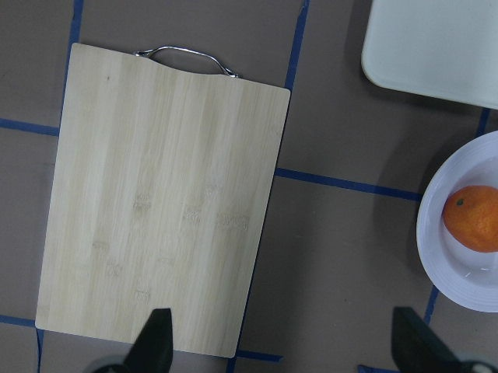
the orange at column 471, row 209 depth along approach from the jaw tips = 23 cm
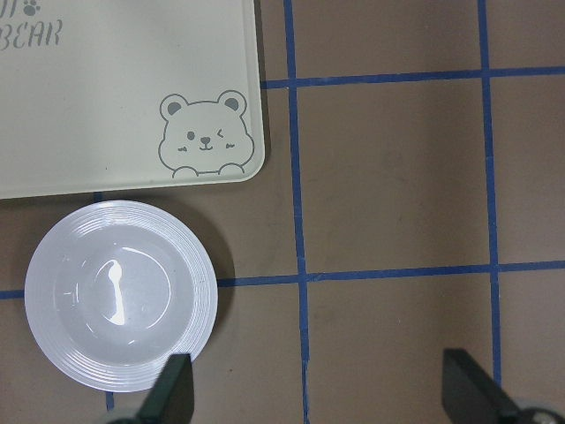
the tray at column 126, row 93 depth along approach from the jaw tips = 35 cm
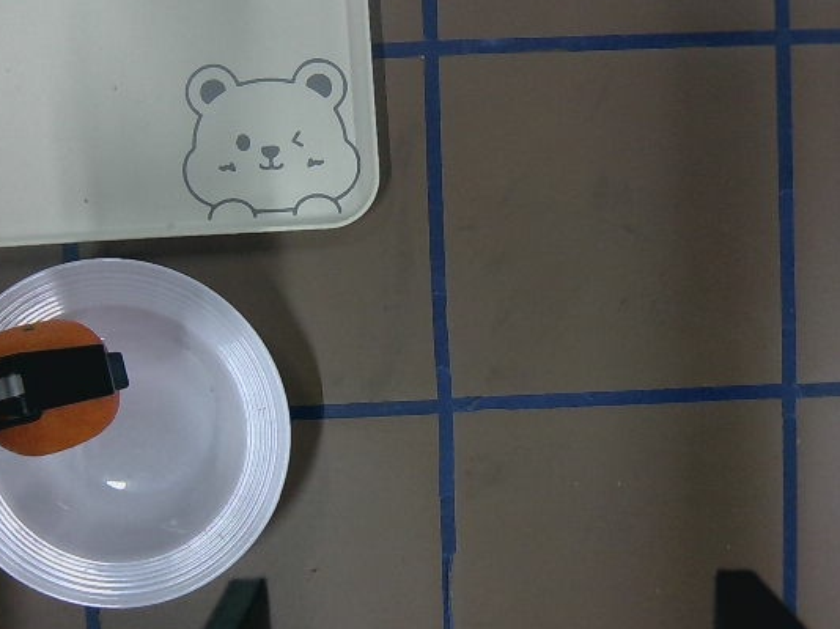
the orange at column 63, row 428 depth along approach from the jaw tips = 21 cm
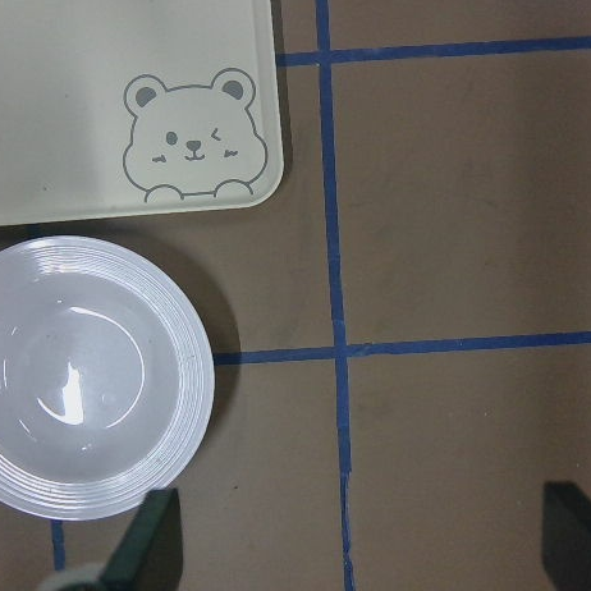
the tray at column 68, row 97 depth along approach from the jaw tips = 33 cm
